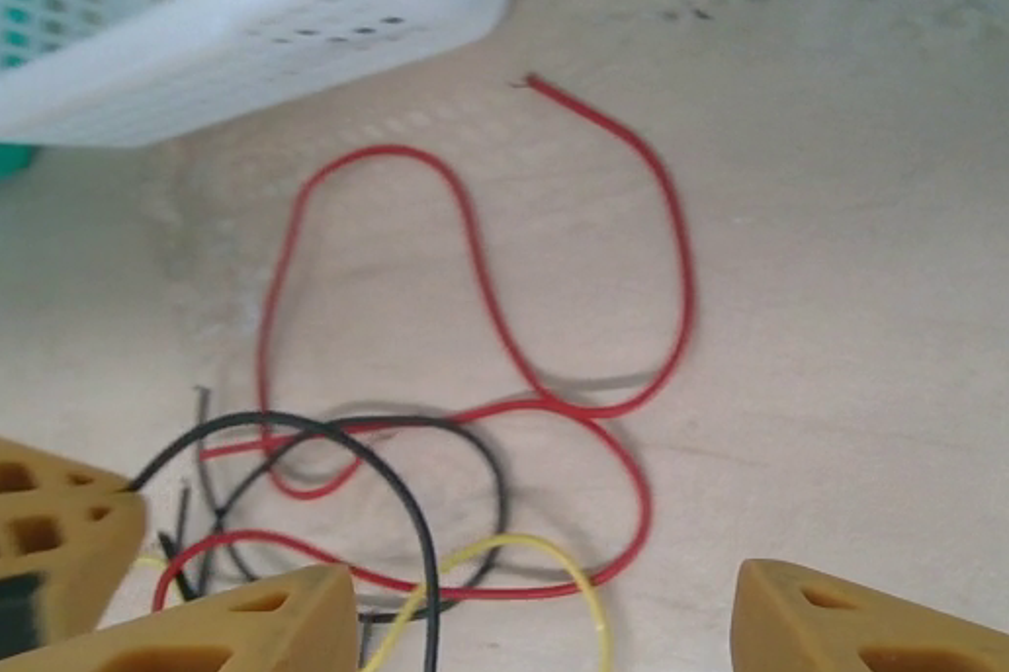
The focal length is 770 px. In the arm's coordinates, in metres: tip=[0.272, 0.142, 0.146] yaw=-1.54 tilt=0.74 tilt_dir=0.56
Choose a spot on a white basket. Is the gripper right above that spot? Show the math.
White basket: at (98, 0)
Spot straight below the gripper: (752, 509)
Offset right in the picture ≈ -0.270 m
Offset up in the picture ≈ 0.211 m
Picture right, in the arm's axes = (cos(yaw), sin(yaw)) = (cos(-1.54), sin(-1.54)) = (0.031, -1.000)
Picture up, in the arm's axes = (-sin(yaw), cos(yaw)) = (1.000, 0.031)
Move = offset right × picture right + offset up × picture up = -0.270 × (0.031, -1.000) + 0.211 × (1.000, 0.031) = (0.203, 0.277) m
New position = tip + move = (0.272, 0.142) + (0.203, 0.277) = (0.475, 0.419) m
Distance to move = √(0.203² + 0.277²) = 0.343 m
Lined up (within 0.02 m)? 0.343 ≥ 0.02, so no
